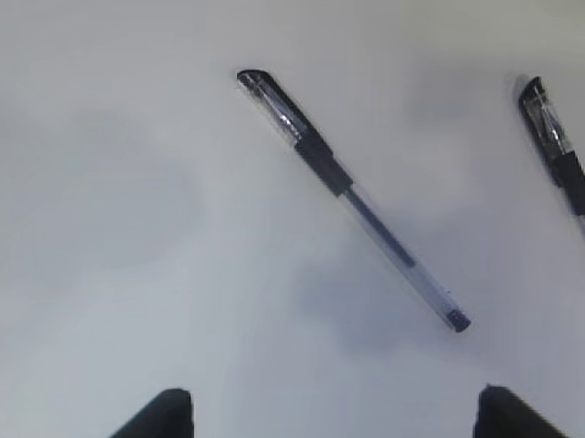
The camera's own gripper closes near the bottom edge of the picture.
I want to know the distance between the gripper fingertips and the pen at (x=294, y=127). Report lengths in centimetres.
Approx. 17.3 centimeters

